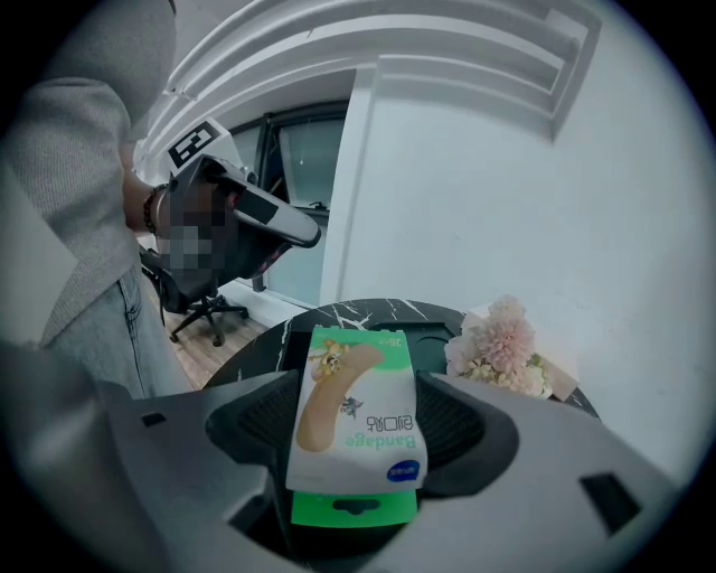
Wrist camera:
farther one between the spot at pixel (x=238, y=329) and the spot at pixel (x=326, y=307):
The spot at pixel (x=238, y=329).
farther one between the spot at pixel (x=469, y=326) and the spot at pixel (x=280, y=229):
The spot at pixel (x=469, y=326).
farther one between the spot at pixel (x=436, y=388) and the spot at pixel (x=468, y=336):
The spot at pixel (x=468, y=336).
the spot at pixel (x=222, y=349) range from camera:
96.9 cm.
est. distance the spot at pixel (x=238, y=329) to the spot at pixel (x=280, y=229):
144.3 cm.
